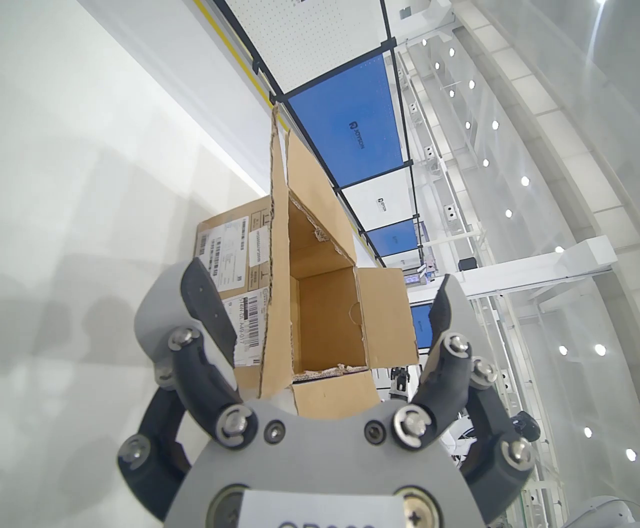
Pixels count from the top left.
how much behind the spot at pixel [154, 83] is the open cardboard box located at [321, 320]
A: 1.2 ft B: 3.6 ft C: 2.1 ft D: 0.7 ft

D

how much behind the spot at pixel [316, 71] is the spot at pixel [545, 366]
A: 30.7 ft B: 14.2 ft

B

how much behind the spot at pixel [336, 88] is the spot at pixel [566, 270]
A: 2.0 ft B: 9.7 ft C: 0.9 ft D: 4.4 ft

B

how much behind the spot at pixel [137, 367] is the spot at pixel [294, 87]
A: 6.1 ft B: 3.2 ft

A

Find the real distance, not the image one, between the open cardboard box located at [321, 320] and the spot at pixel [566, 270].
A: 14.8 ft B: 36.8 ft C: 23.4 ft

C

